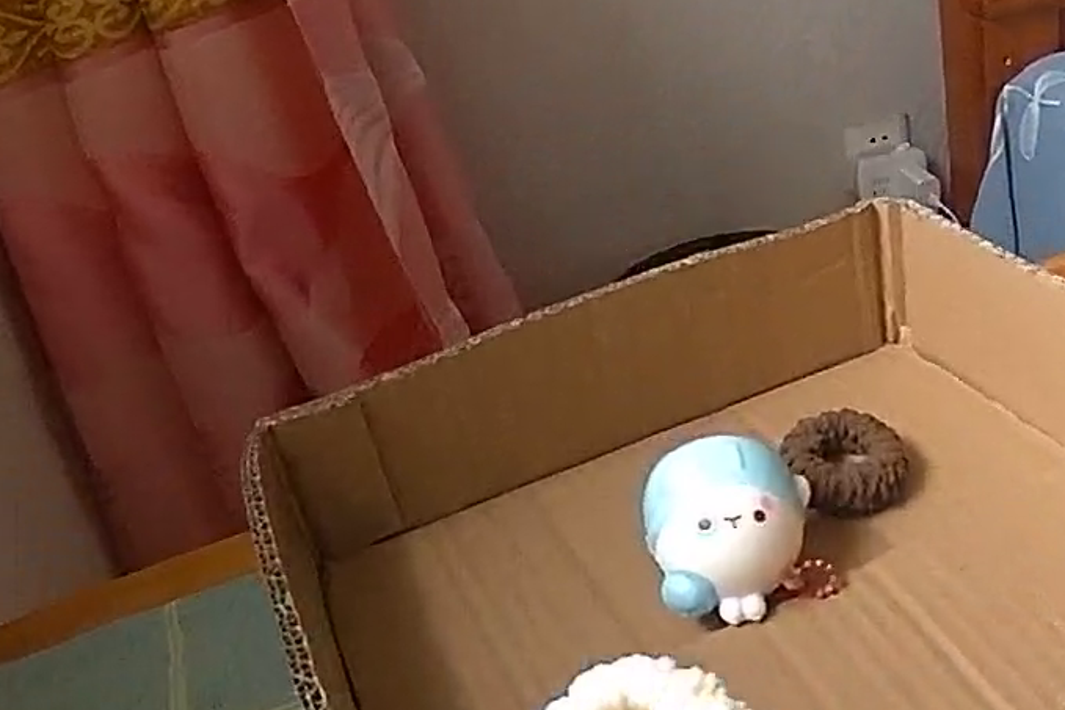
Does the left side of the frame lie nearer to the blue-and-white plush toy than the right side does?
[A] no
[B] yes
A
If one sentence says the blue-and-white plush toy is not left of centre and another says the blue-and-white plush toy is not right of centre, which sentence is correct, the first or the second?
[A] the second
[B] the first
B
